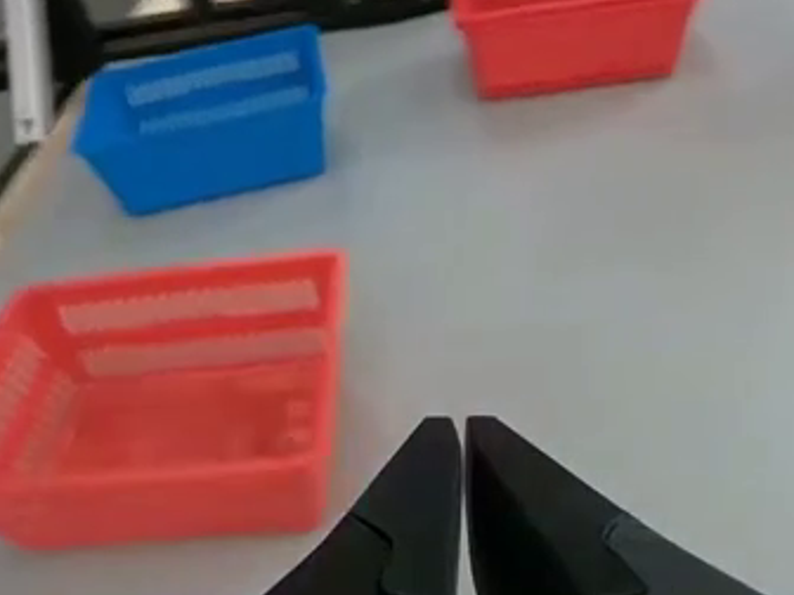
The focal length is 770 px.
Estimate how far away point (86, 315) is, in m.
0.34
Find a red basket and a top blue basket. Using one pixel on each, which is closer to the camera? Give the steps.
Red basket: pixel (135, 426), depth ≈ 34.0 cm
Top blue basket: pixel (199, 131), depth ≈ 43.0 cm
Comparison: 34.0 < 43.0
Answer: red basket
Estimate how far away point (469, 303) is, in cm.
36.6
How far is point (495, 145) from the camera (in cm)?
46.6
